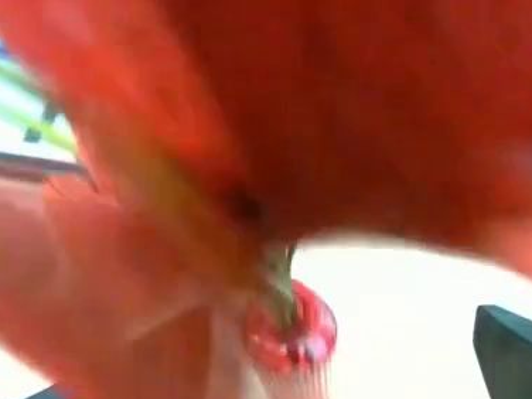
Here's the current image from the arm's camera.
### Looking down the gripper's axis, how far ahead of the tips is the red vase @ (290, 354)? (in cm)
9.1 cm.

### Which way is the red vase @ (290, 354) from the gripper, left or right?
Left.

